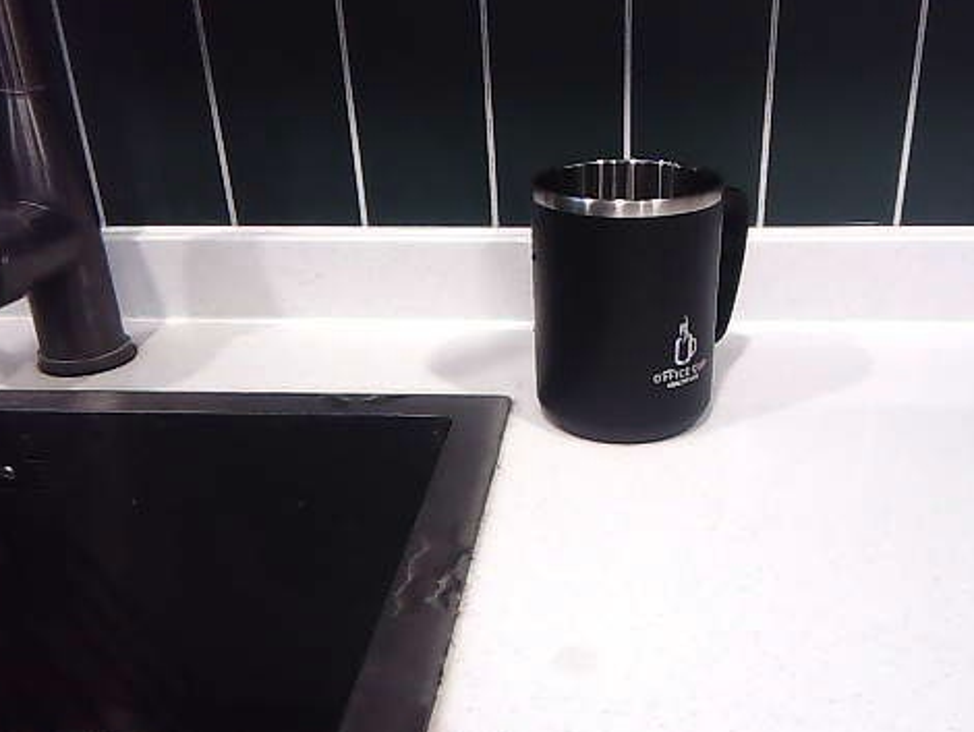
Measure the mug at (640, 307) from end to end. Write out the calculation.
True size ≈ 13.2 cm
Edge pixels: (640, 160), (640, 440)
Apparent size = 440 − 160 = 280 px
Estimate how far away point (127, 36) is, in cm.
51.5
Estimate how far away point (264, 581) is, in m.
0.48
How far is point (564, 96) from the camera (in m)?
0.52
